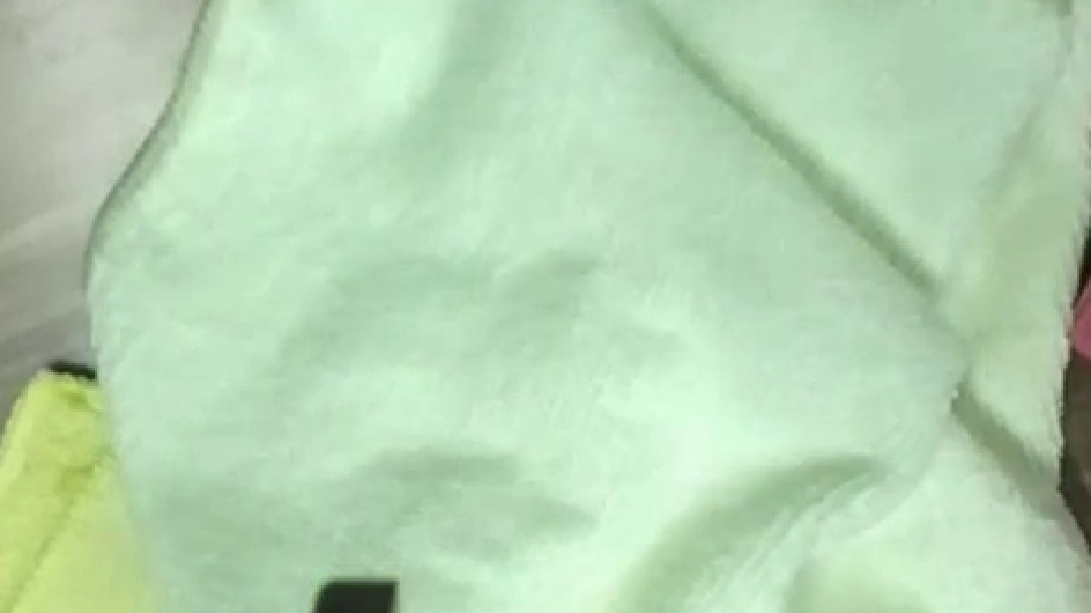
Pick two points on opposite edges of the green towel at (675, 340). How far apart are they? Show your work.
Actual size ≈ 18.6 cm
Edge pixels: (130, 169), (1063, 463)
Size in pixels = √((1063 − 130)² + (463 − 169)²) = 978 px
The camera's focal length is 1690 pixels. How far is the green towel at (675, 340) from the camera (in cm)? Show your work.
Distance from the camera = focal length × actual size / size in pixels = 1690 × 18.6 / 978 = 32.1 cm
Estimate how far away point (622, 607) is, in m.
0.29
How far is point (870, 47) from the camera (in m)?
0.29
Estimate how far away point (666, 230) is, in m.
0.29
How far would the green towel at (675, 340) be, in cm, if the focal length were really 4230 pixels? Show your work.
Distance from the camera = focal length × actual size / size in pixels = 4230 × 18.6 / 978 = 80.4 cm
